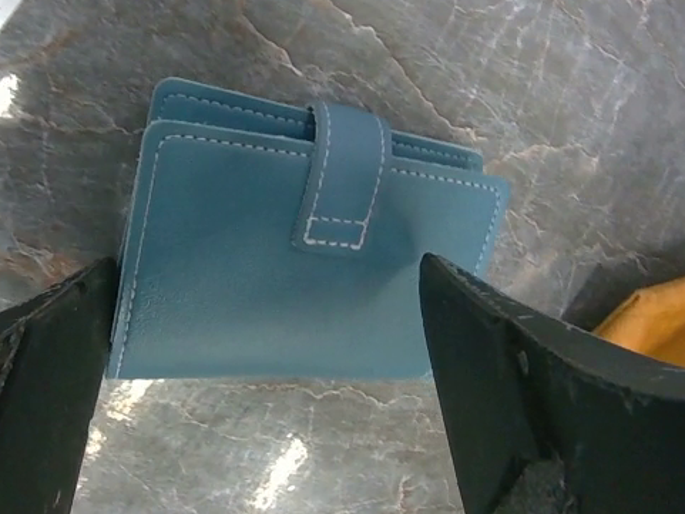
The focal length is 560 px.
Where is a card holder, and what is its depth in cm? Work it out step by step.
Position in the image: (284, 225)
Opposite edges: (291, 376), (333, 105)
Size in the image = sqrt((333 - 291)**2 + (376 - 105)**2) = 274 px
Physical size ~ 7.5 cm
Depth = focal length * physical size / size in the image = 560 * 7.5 / 274 = 15.3 cm
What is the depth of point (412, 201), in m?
0.15
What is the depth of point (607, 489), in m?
0.07
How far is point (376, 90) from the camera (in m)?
0.17
